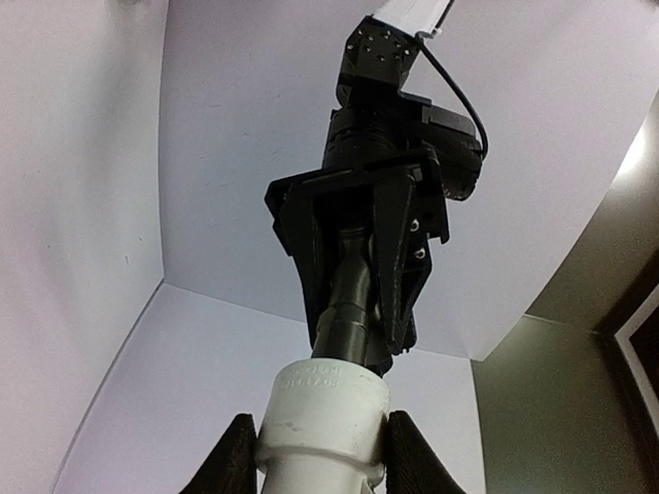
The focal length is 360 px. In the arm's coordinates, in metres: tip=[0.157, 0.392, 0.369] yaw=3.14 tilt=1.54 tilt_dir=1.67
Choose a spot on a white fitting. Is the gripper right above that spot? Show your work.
White fitting: at (322, 411)
Going straight down, the gripper lands at: (269, 413)
Offset right in the image ≈ 0.013 m
Offset up in the image ≈ 0.007 m
Image right, in the arm's axes = (cos(yaw), sin(yaw)) = (cos(3.14), sin(3.14)) = (-1.000, 0.002)
Image up, in the arm's axes = (-sin(yaw), cos(yaw)) = (-0.002, -1.000)
Move = offset right × image right + offset up × image up = 0.013 × (-1.000, 0.002) + 0.007 × (-0.002, -1.000) = (-0.013, -0.007) m
Target = tip + move = (0.157, 0.392) + (-0.013, -0.007) = (0.144, 0.385) m
Length of the move = √((-0.013)² + (-0.007)²) = 0.015 m
Lined up (within 0.02 m)? 0.015 < 0.02, so yes
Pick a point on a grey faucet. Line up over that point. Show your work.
Grey faucet: at (352, 297)
Going straight down, the gripper lands at: (269, 413)
Offset right in the image ≈ 0.016 m
Offset up in the image ≈ -0.055 m (as if seen from straight overhead; perspective puts the point's pixel above the landing spot)
Image right, in the arm's axes = (cos(yaw), sin(yaw)) = (cos(3.14), sin(3.14)) = (-1.000, 0.002)
Image up, in the arm's axes = (-sin(yaw), cos(yaw)) = (-0.002, -1.000)
Move = offset right × image right + offset up × image up = 0.016 × (-1.000, 0.002) + (-0.055) × (-0.002, -1.000) = (-0.016, 0.055) m
Target = tip + move = (0.157, 0.392) + (-0.016, 0.055) = (0.141, 0.447) m
Length of the move = √((-0.016)² + 0.055²) = 0.057 m
Already lined up (within 0.02 m)? 0.057 ≥ 0.02, so no
